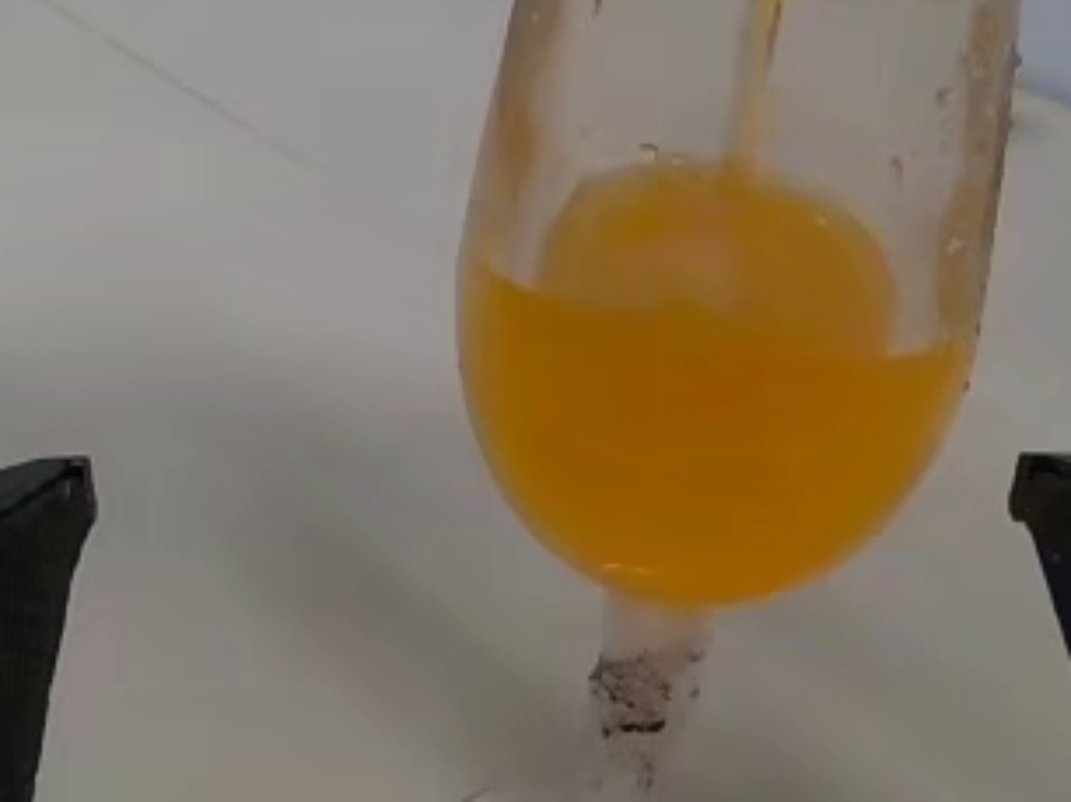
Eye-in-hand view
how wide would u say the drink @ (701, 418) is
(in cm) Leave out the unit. 6
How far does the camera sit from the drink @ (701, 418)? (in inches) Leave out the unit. 7
